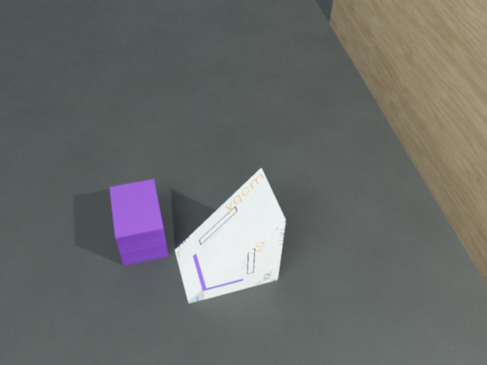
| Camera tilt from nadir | 42 degrees |
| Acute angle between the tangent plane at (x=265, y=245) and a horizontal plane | 90 degrees |
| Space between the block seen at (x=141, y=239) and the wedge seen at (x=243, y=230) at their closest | 0.006 m |
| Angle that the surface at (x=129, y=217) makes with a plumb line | 90 degrees |
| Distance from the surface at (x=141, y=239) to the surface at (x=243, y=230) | 0.080 m |
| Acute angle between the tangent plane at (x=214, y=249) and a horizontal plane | 47 degrees |
